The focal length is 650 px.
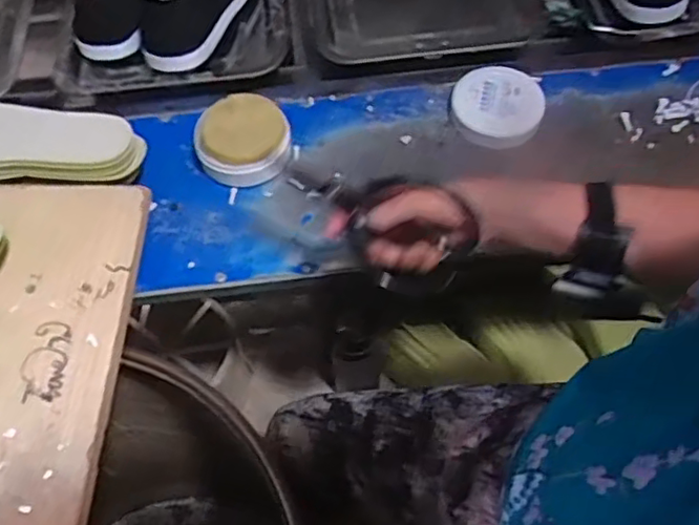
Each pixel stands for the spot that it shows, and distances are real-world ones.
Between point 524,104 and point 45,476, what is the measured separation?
1.972 feet

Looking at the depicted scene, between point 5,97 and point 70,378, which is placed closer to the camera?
point 70,378

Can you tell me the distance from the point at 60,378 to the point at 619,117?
0.65 meters

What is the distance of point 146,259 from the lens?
670 mm

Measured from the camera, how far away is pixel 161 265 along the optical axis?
26.20 inches

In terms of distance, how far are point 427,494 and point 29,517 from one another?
321mm

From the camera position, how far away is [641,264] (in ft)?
1.59

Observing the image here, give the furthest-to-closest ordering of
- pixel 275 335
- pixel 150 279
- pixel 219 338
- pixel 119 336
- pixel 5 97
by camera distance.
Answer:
pixel 275 335, pixel 219 338, pixel 5 97, pixel 150 279, pixel 119 336

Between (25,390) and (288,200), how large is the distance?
1.039ft

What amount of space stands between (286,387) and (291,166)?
55.9 centimetres

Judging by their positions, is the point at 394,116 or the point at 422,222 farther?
the point at 394,116

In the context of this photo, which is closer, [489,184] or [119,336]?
[489,184]

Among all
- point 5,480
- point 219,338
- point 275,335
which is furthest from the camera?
point 275,335

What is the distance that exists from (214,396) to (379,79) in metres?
0.42

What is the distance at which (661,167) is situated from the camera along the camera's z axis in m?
0.72

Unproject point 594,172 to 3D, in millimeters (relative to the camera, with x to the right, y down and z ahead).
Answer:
(279, -102, 738)

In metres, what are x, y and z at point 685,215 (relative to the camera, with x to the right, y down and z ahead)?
(0.241, -0.033, 0.465)

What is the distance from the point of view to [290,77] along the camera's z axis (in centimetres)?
79.9

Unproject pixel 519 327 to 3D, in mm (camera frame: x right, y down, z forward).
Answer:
(307, 117, 1174)

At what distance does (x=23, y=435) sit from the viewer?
1.720 feet

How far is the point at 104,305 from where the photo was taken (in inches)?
23.08

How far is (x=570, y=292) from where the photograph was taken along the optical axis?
0.51 metres

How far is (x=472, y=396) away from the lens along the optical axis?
1.967ft
